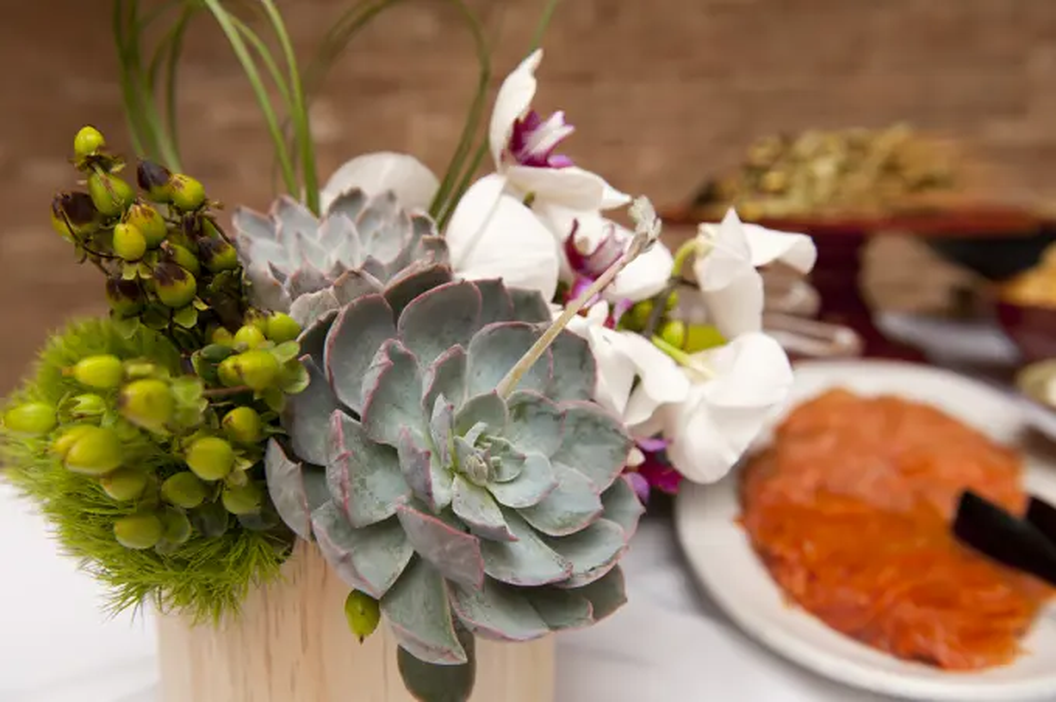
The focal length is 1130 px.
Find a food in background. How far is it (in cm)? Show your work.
Location: (889, 530)
Edge pixels: (780, 427), (1016, 651)
Size in the image = √((1016 − 780)² + (651 − 427)²) = 325 px
Physical size ≈ 18.1 cm
Depth = focal length × physical size / size in the image = 1130 × 18.1 / 325 = 62.9 cm
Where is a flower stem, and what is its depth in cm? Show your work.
Location: (566, 319)
Edge pixels: (499, 393), (642, 239)
Size in the image = √((642 − 499)² + (393 − 239)²) = 210 px
Physical size ≈ 7.2 cm
Depth = focal length × physical size / size in the image = 1130 × 7.2 / 210 = 38.7 cm
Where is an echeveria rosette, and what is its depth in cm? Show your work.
Location: (460, 471)
Edge pixels: (345, 306), (569, 626)
Size in the image = √((569 − 345)² + (626 − 306)²) = 391 px
Physical size ≈ 13.4 cm
Depth = focal length × physical size / size in the image = 1130 × 13.4 / 391 = 38.7 cm
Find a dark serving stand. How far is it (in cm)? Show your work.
Location: (851, 247)
Edge pixels: (674, 238), (1050, 238)
Size in the image = 1050 − 674 = 376 px
Physical size ≈ 35.4 cm
Depth = focal length × physical size / size in the image = 1130 × 35.4 / 376 = 106.4 cm
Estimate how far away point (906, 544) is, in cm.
61.3
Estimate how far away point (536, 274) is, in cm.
44.4
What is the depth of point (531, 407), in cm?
40.4
